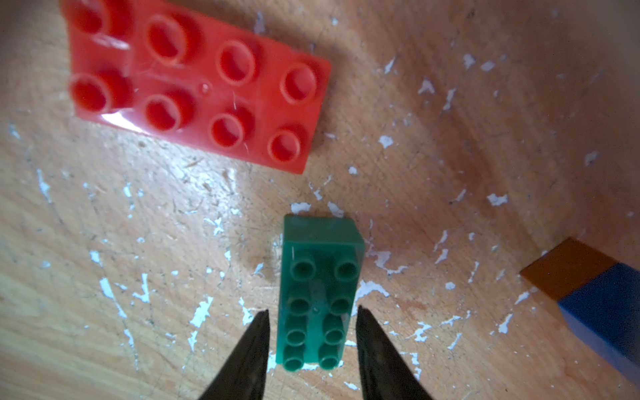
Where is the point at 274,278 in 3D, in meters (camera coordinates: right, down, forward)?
(-0.019, 0.038, 0.109)

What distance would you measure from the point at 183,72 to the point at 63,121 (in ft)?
0.174

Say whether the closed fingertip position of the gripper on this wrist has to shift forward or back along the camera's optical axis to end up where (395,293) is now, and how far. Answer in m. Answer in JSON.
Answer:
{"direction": "forward", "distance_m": 0.026}

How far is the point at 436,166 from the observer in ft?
0.316

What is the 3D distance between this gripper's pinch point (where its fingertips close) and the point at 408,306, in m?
0.062

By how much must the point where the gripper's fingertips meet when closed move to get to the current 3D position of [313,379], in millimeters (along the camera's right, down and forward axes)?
(-1, 58, 46)

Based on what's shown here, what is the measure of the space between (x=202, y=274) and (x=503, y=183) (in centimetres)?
14.5

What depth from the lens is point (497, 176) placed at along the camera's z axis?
10.1 cm

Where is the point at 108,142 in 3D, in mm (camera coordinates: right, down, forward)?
(-73, -17, 80)

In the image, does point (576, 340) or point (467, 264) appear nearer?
point (467, 264)

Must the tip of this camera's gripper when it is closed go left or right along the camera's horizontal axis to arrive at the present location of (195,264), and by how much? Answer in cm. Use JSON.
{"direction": "left", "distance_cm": 5.4}

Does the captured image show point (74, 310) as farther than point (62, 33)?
Yes

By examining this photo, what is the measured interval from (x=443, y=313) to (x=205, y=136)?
150 mm

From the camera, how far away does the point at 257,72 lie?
0.199 ft

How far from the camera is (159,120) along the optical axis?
0.061 metres

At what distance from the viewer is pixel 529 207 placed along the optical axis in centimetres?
11.0

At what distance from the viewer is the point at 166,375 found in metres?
0.126

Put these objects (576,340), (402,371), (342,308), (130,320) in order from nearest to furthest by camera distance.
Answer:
(402,371) → (342,308) → (130,320) → (576,340)

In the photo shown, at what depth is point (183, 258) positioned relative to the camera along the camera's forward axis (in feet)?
0.327

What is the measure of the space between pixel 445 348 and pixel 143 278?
17.7 centimetres

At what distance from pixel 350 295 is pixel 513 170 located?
0.297 ft

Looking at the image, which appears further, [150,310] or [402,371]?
[150,310]

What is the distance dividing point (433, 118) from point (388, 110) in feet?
0.063

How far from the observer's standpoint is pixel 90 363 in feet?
0.384

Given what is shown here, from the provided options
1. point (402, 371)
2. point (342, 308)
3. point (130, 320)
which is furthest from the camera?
point (130, 320)

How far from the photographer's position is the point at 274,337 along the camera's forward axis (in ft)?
0.407

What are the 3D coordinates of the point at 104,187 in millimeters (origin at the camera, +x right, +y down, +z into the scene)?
(-79, -3, 85)
